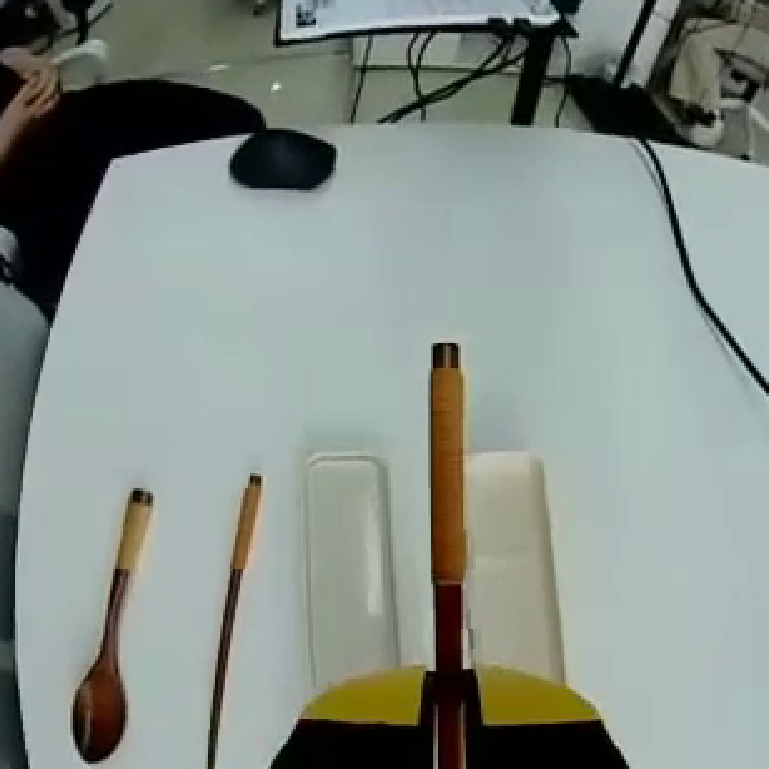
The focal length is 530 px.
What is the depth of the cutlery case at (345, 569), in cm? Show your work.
Actual size ≈ 5.2 cm
Opposite edges: (305, 573), (390, 566)
Size in pixels = √((390 − 305)² + (573 − 566)²) = 85 px
Depth = focal length × actual size / size in pixels = 530 × 5.2 / 85 = 32.4 cm
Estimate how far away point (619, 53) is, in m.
1.563
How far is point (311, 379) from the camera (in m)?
0.355
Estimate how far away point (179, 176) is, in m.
0.423
